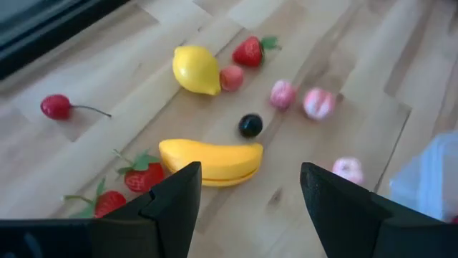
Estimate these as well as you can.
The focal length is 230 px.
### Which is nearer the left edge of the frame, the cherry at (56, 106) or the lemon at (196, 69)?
the cherry

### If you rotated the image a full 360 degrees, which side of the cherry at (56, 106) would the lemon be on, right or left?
right

